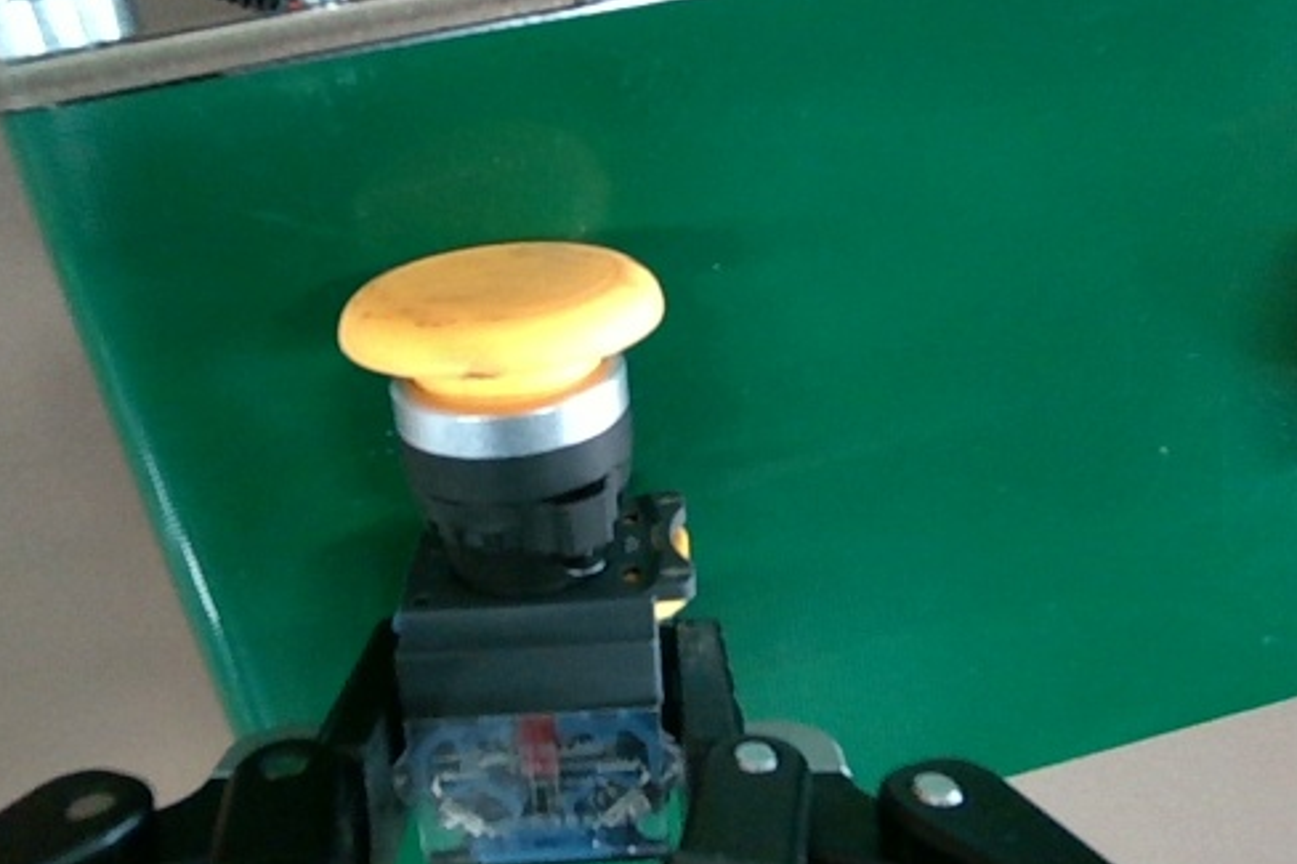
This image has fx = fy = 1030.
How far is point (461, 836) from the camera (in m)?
0.131
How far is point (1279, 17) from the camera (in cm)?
15.1
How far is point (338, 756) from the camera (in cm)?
11.9
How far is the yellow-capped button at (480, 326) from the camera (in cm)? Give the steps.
Actual size ~ 3.6 cm
Opposite edges: (341, 326), (655, 326)
Size in pixels = 655 - 341 = 314 px
Depth = focal length * actual size / size in pixels = 1030 * 3.6 / 314 = 11.8 cm
